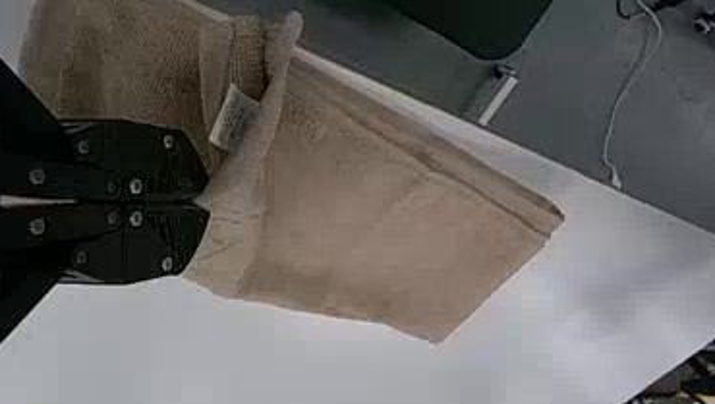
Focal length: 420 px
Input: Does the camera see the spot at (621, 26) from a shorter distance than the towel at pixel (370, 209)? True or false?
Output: false
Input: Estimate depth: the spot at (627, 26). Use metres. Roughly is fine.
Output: about 1.25 m
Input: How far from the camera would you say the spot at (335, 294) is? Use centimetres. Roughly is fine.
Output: about 36 cm
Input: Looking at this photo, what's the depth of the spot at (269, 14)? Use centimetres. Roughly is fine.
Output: about 98 cm
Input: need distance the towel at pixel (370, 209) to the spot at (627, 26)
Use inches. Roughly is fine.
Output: about 52 in
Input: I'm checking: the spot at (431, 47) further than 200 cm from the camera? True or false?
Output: false
